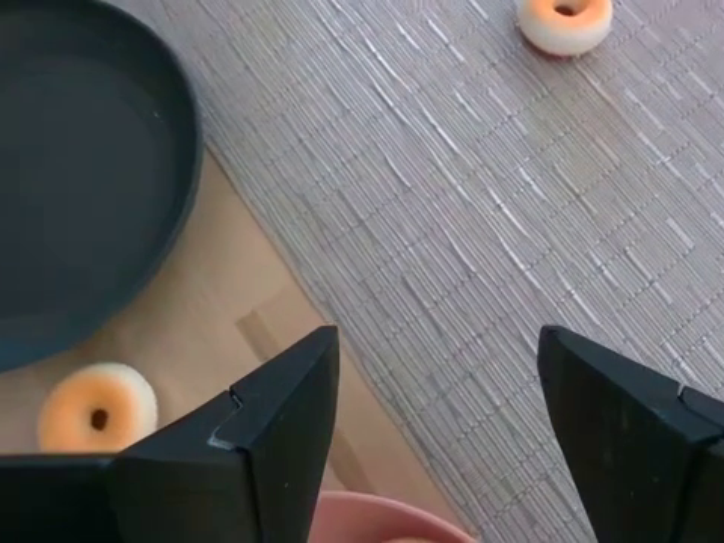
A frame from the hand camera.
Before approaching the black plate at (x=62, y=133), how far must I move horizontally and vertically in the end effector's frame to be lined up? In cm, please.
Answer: Left: 18.6 centimetres; up: 3.4 centimetres.
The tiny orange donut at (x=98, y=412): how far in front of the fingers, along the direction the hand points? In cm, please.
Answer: 8.1 centimetres.
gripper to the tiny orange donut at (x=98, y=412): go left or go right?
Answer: Left.
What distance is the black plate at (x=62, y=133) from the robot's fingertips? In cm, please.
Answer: 25.0 centimetres.
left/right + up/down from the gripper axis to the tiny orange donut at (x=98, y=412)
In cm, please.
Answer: Left: 14.4 centimetres; down: 7.7 centimetres.
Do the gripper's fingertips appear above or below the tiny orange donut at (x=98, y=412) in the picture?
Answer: Above.
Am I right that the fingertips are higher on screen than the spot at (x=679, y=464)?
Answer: Yes.
